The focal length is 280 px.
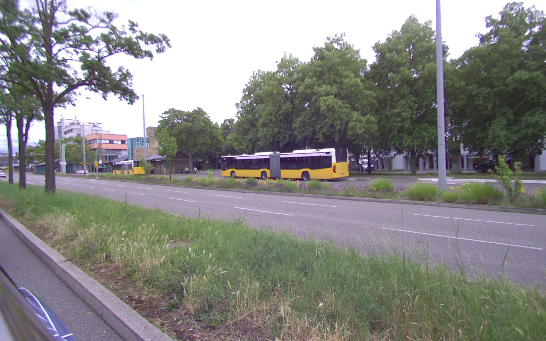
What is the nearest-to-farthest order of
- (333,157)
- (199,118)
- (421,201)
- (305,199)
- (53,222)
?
(53,222), (421,201), (305,199), (333,157), (199,118)

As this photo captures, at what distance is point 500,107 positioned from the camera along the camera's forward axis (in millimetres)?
25044

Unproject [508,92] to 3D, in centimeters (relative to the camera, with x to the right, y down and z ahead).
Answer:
(2061, -641, 2435)

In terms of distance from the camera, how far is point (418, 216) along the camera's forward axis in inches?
363

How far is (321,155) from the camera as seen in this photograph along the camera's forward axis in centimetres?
2643

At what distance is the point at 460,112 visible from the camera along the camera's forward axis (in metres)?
28.2

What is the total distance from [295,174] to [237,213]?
1922 centimetres

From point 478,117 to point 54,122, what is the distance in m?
33.0

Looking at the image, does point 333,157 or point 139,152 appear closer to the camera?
point 333,157

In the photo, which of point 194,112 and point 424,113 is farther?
point 194,112

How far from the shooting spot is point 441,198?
12.5 metres

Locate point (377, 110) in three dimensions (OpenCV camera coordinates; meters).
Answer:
(11.48, -6.08, 29.99)

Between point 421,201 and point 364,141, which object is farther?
point 364,141

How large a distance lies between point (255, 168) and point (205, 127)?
22.0m

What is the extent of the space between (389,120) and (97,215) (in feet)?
92.0

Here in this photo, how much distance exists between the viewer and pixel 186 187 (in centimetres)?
2601

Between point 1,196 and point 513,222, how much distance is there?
21847 mm

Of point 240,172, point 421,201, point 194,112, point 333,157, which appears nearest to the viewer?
point 421,201

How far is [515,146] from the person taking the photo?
24061 mm

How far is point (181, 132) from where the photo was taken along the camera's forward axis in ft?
181

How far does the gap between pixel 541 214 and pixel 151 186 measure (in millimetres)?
28555

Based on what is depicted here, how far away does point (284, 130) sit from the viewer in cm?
3465

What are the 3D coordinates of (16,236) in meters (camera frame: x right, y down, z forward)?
(-5.76, 1.49, 6.47)
